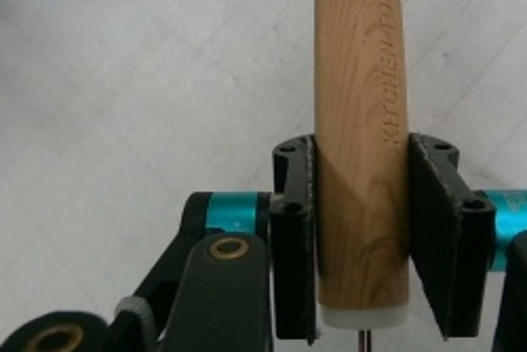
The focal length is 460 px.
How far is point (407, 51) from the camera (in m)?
0.160
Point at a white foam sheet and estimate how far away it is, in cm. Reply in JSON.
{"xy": [91, 30], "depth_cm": 21.4}
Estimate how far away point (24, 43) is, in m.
0.226
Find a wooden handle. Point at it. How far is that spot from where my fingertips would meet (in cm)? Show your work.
Where the fingertips would meet: at (349, 184), depth ≈ 11.2 cm
Wooden handle: at (359, 43), depth ≈ 9.2 cm
Ahead = object depth - fingertip depth = 9.2 - 11.2 = -2.0 cm
Right of the fingertips ≈ 0.0 cm
Down from the fingertips ≈ -2.9 cm
Straight-line distance = √(ahead² + right² + down²) = √((-2.0)² + 0.0² + (-2.9)²) = 3.5 cm
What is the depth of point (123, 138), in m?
0.187
